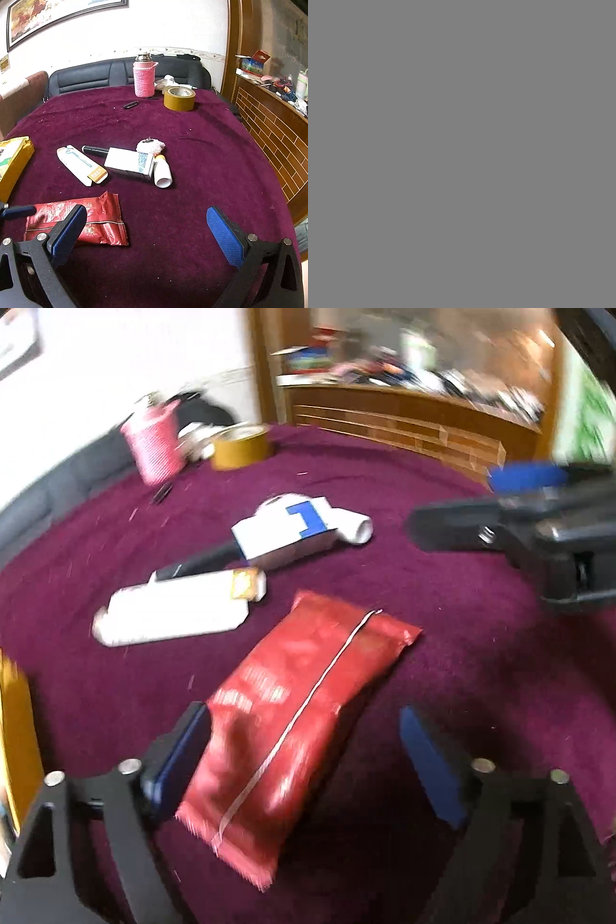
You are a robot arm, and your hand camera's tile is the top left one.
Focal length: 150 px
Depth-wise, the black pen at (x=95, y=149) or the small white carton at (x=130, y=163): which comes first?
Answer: the small white carton
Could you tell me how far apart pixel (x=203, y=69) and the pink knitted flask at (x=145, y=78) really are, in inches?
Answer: The distance is about 47.5 in.
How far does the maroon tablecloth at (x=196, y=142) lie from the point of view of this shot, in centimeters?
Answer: Depth: 33.3 cm.
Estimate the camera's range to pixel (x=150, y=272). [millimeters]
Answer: Its depth is about 135 mm.
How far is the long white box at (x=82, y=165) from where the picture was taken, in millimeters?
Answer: Somewhere near 245 mm.
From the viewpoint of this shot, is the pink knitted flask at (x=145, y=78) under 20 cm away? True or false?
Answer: false
